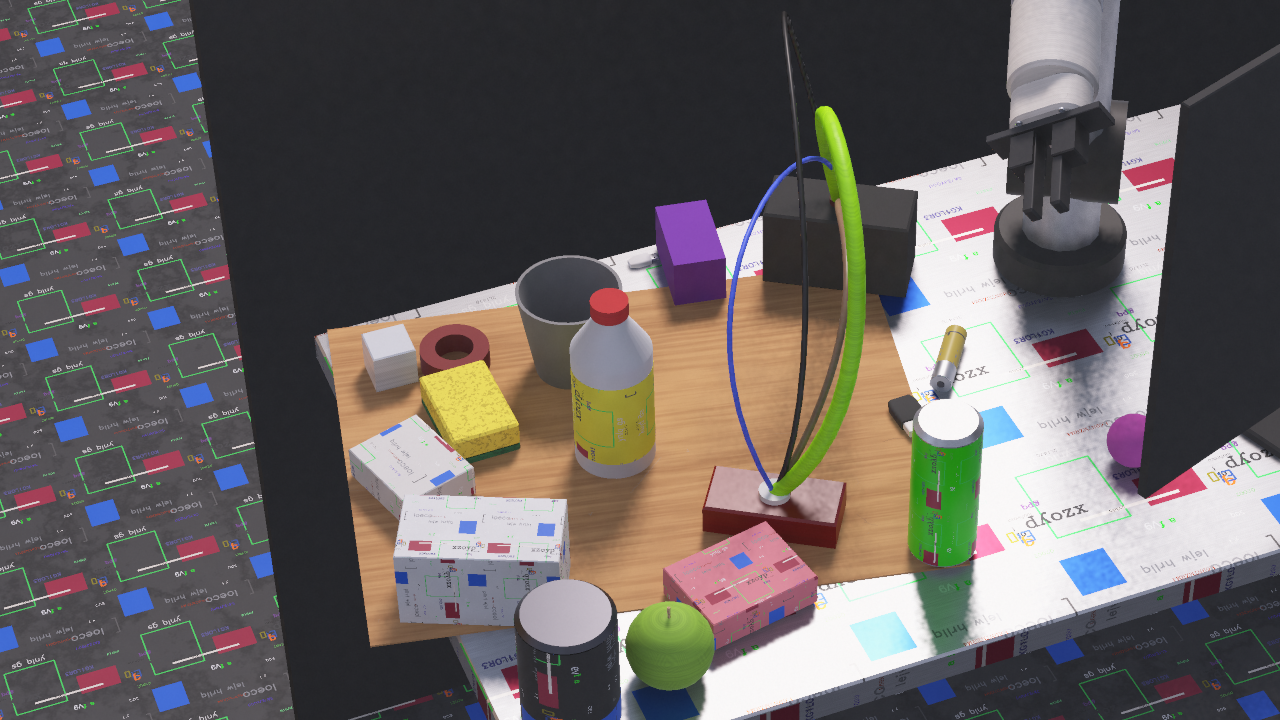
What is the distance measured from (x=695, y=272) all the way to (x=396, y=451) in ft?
1.039

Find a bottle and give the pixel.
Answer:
(612, 390)

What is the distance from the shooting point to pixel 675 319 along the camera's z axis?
8.646 feet

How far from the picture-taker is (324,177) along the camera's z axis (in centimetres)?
289.1

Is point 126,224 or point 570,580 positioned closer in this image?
point 570,580

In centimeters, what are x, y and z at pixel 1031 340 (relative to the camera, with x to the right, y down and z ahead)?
(32.5, -1.6, 260.6)

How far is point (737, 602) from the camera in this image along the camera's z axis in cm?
234.9

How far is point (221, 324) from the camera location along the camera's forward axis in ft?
12.640

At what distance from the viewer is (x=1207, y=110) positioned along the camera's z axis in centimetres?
210.9

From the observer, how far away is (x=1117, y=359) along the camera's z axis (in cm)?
258.6

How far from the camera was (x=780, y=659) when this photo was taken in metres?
2.346

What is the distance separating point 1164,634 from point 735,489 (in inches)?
44.15

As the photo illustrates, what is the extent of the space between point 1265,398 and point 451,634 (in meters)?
0.643

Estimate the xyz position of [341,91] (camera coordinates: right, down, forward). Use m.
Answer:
(-0.270, -0.243, 2.836)

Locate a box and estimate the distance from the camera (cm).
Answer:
[476, 556], 233.2 cm

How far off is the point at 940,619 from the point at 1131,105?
100.1 cm

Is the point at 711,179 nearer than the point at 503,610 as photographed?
No

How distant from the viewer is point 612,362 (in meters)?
2.418

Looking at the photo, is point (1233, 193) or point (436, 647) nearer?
point (1233, 193)
